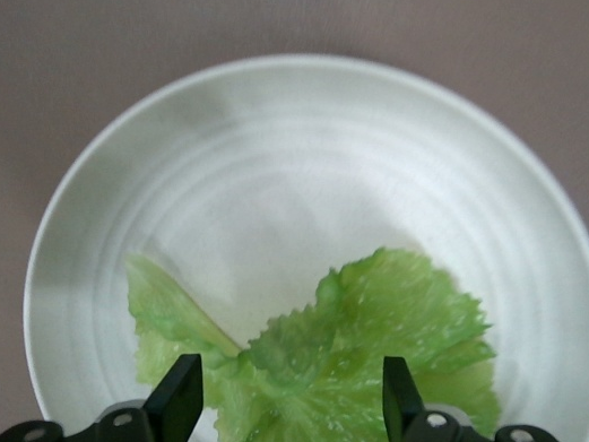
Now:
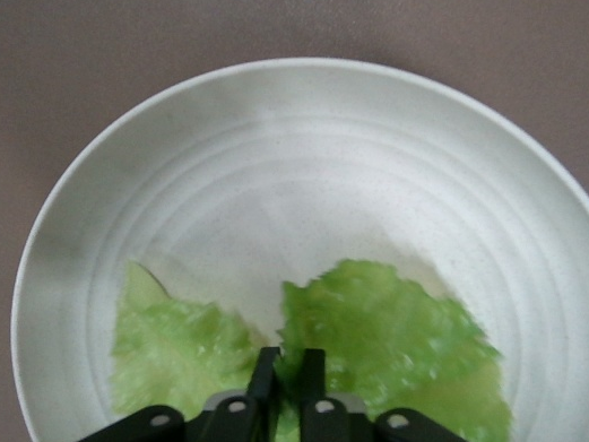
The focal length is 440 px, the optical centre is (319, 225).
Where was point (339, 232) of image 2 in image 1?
[324, 217]
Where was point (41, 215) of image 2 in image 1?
[46, 216]
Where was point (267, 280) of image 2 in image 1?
[260, 266]
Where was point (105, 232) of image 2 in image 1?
[107, 230]
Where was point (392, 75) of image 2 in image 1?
[361, 68]
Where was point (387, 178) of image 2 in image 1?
[365, 164]
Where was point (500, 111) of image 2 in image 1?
[465, 97]
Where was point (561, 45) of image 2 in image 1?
[516, 34]
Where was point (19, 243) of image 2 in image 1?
[25, 247]
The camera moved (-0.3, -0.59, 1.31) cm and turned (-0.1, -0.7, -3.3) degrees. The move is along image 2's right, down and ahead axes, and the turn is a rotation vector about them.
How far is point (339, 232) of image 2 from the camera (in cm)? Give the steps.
Match in image 1: (324, 217)
Lens distortion: small
With the camera's turn undone = (324, 217) rotated by (0.1, 0.7, 3.3) degrees = (330, 217)
Parallax in y = 217 − 232 = -15 px
Pixels from centre = 217 − 225 = -8 px
Depth = (focal length × move down − pixels from centre × move ahead) / parallax = (440 × (-0.59) − (-8) × 1.31) / (-15) = (-259.6 − (-10.48)) / (-15) = -249.12 / (-15) = 16.6 cm
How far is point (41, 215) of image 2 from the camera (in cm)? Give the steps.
Match in image 1: (46, 216)
Lens distortion: small
With the camera's turn undone = (46, 216) rotated by (0.1, 0.7, 3.3) degrees = (54, 200)
Parallax in y = 200 − 215 = -15 px
Pixels from centre = 200 − 225 = -25 px
Depth = (focal length × move down − pixels from centre × move ahead) / parallax = (440 × (-0.59) − (-25) × 1.31) / (-15) = (-259.6 − (-32.75)) / (-15) = -226.85 / (-15) = 15.1 cm
